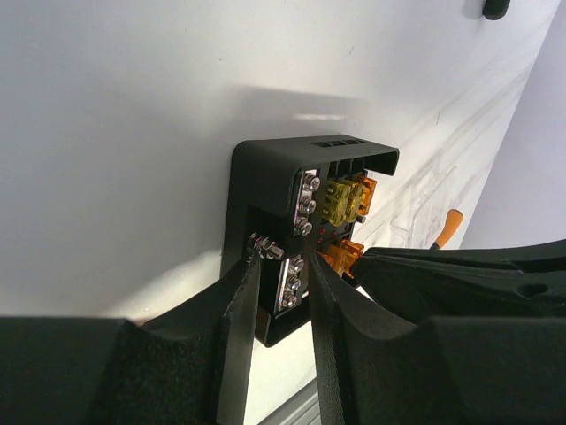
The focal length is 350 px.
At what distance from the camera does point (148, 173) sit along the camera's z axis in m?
0.114

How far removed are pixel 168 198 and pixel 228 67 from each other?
51 mm

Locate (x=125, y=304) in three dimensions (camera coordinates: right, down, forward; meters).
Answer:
(-0.058, 0.033, 0.127)

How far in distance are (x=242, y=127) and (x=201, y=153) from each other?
0.84 inches

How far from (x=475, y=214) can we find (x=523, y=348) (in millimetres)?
674

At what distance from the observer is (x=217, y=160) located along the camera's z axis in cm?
13.5

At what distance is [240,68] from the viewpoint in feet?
0.414

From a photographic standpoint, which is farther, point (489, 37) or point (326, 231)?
point (489, 37)

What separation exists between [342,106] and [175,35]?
0.103 meters

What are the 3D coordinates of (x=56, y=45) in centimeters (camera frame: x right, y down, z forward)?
(-5.5, -4.1, 8.4)

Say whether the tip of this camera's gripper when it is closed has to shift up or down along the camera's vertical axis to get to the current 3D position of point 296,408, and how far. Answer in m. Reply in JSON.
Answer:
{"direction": "down", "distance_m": 0.160}

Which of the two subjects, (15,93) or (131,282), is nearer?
(15,93)

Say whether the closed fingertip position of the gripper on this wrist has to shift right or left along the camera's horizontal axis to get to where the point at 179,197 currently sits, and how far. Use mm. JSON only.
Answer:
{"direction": "left", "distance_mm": 32}

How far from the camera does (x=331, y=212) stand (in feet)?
0.516

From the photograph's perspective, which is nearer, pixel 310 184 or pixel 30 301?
pixel 30 301

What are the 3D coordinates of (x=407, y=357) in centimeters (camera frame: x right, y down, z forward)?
(1.3, 1.5, 3.7)

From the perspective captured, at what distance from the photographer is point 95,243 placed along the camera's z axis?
0.110m

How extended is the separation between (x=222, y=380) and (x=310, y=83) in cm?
13.1

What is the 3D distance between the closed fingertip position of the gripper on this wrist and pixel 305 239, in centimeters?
1.8

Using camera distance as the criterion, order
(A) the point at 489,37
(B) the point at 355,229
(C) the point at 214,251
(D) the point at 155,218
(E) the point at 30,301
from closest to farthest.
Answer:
(E) the point at 30,301, (D) the point at 155,218, (C) the point at 214,251, (B) the point at 355,229, (A) the point at 489,37

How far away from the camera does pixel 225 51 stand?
0.119 m

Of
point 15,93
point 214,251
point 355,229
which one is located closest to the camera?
point 15,93

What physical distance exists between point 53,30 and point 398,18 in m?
0.175

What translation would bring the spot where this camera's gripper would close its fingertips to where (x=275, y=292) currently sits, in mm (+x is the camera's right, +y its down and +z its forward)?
(3, 16, 2)

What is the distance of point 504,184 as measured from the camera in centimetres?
58.4

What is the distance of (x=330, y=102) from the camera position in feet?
0.574

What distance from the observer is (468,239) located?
0.640 m
